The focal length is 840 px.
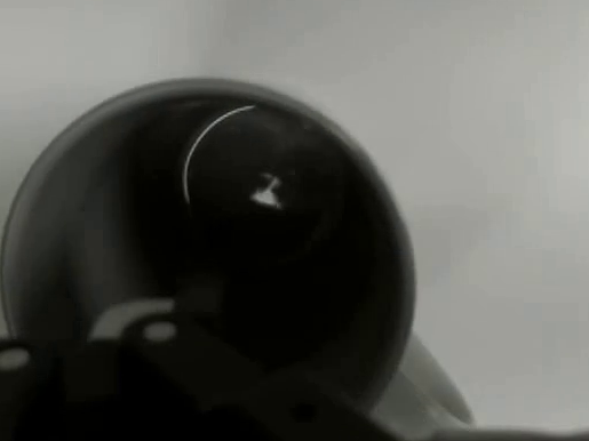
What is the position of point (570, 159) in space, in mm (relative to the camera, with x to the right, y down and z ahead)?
(94, -21, 283)

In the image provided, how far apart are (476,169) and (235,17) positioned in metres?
0.10

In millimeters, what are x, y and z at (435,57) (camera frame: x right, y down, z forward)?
(47, -55, 278)

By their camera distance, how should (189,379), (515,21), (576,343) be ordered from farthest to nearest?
(576,343) > (515,21) > (189,379)

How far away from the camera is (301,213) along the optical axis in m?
0.28

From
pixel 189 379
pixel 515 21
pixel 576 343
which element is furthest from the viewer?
pixel 576 343

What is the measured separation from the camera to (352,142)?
0.28m

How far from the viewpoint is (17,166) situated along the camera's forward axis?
0.29 m

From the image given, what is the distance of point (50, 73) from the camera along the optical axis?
0.29m

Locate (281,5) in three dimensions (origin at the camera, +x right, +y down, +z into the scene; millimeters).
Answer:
(-4, -72, 277)

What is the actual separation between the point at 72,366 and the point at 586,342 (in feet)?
0.74

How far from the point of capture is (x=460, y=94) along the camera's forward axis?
0.28 meters

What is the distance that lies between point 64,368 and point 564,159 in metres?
0.21

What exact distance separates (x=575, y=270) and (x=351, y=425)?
8.71 inches

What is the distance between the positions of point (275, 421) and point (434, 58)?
8.13 inches

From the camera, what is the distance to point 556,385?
0.30m

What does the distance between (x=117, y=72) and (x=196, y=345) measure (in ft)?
0.62

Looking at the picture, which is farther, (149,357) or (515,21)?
(515,21)

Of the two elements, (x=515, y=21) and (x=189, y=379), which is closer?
(x=189, y=379)

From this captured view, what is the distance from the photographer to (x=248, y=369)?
107 millimetres

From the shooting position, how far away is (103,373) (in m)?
0.12

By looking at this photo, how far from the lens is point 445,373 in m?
0.30
